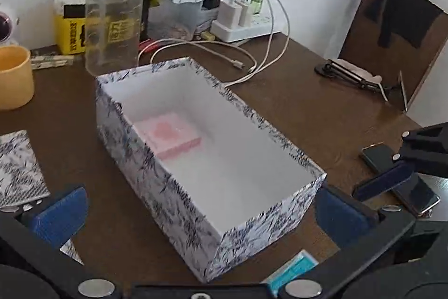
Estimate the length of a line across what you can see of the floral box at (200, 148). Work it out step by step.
Physical span ≈ 18.2 cm
Edges: (137, 195), (254, 110)
Span in pixels = sqrt((254 - 137)^2 + (195 - 110)^2) = 145 px
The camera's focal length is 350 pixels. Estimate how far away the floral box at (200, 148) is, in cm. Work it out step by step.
Depth = focal length * physical span / span in pixels = 350 * 18.2 / 145 = 43.9 cm
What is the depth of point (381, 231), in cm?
7.7
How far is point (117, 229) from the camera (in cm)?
38.8
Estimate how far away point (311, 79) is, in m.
0.765
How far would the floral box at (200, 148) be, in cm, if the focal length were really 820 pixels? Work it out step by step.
Depth = focal length * physical span / span in pixels = 820 * 18.2 / 145 = 102.9 cm
